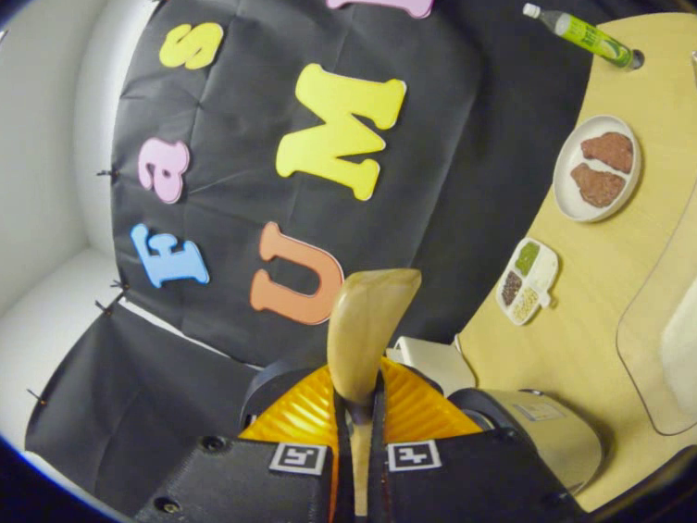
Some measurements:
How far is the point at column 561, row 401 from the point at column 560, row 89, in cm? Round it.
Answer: ~81 cm.
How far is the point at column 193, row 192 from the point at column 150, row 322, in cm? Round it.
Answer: ~76 cm.
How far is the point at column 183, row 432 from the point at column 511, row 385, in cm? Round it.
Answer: ~108 cm.
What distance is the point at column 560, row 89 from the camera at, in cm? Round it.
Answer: ~50 cm.
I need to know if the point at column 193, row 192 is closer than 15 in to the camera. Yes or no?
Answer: No.
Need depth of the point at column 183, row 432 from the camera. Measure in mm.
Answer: ~801 mm.
